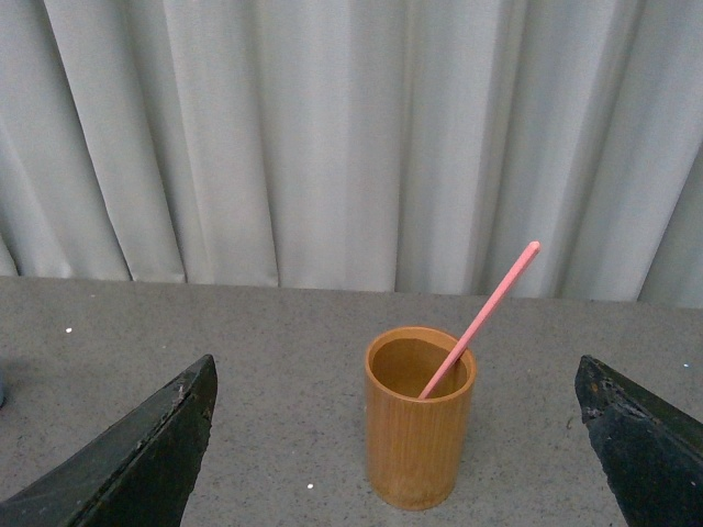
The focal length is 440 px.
- If I'm looking through this camera, how far away is the pale pleated curtain at [328, 132] (m)? Answer in a sentence.
- In this image, the depth of the pale pleated curtain at [328, 132] is roughly 0.533 metres.
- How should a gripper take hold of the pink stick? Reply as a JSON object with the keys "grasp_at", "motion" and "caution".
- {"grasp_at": "the exposed upper part, above the cup's rim", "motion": "pull up and to the right, along the stick's slant", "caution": "grip gently and avoid levering against the rim, which could tip the cup"}
- Camera distance of the round bamboo holder at [419, 440] (m)? Answer in a sentence.
- The round bamboo holder at [419, 440] appears at a camera distance of 0.313 metres.
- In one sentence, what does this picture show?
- It shows a gripper's two dark fingers open on either side of a brown cup holding a pink stick, on a grey surface in front of pale curtains.
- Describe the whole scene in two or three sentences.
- A brown, wood-coloured cup stands on a speckled grey surface with a thin pink stick leaning out of it to the right. Pale grey curtains hang across the background. Two dark gripper fingers reach in from the lower left and lower right, and a bit of a bluish object shows at the left edge.
- I want to know how far the thin pink chopstick at [484, 313] is from the camera. Give it in m. Answer in a sentence.
- The camera's distance to the thin pink chopstick at [484, 313] comes out to 0.311 metres.
